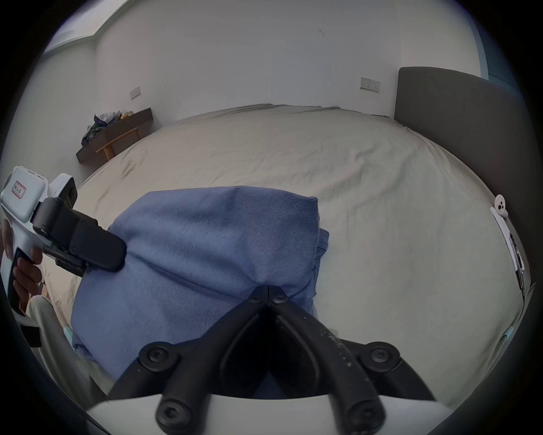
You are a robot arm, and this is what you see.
[INFO] estimated depth of the spot at pixel column 367, row 122: 62.8 cm
[INFO] point-to-point distance the spot at pixel column 230, row 212–the spot at pixel column 329, row 191: 14.5 cm
[INFO] point-to-point distance the spot at pixel column 283, row 166–the spot at pixel column 334, row 199: 11.0 cm
[INFO] distance from camera to the spot at pixel column 283, row 166: 26.5 cm
[INFO] the spot at pixel column 221, row 144 depth (from camera): 38.7 cm
[INFO] the spot at pixel column 230, row 212 camera distance: 11.9 cm
[INFO] depth at the spot at pixel column 247, row 323: 6.6 cm
[INFO] the spot at pixel column 329, row 191 depth: 20.8 cm
